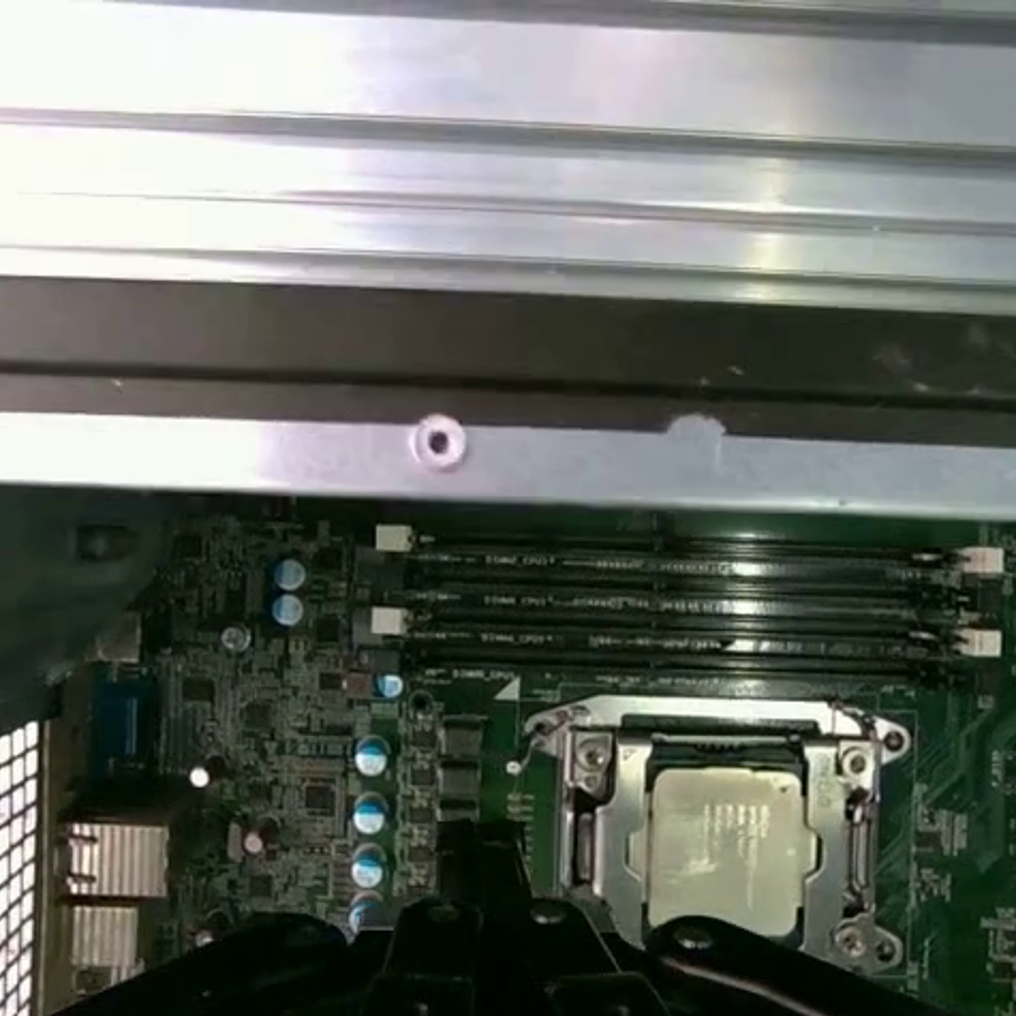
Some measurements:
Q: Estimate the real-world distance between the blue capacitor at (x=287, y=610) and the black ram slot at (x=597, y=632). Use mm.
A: 82 mm
